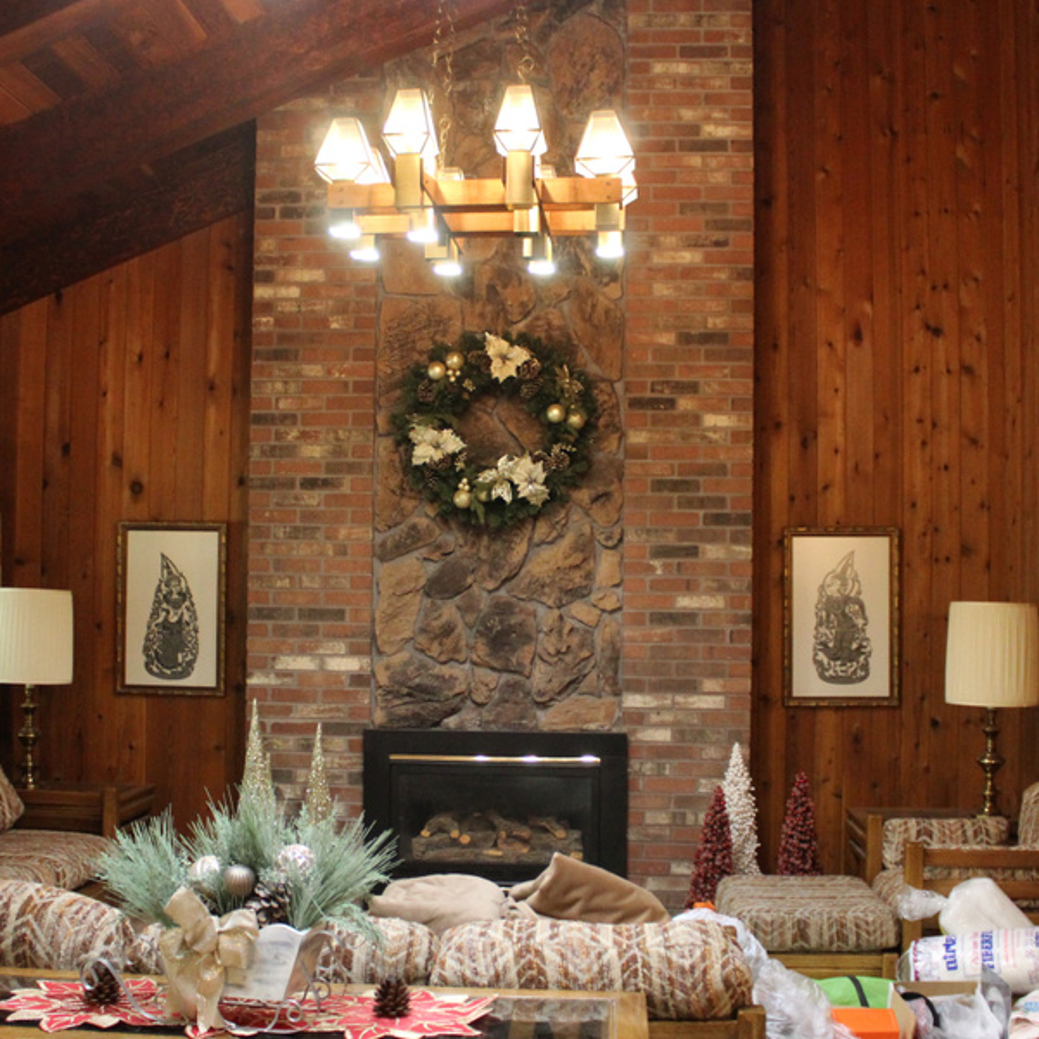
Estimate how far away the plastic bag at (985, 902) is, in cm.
440.4
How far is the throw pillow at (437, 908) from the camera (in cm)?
300.2
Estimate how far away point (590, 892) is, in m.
3.006
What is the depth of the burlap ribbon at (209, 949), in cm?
248.4
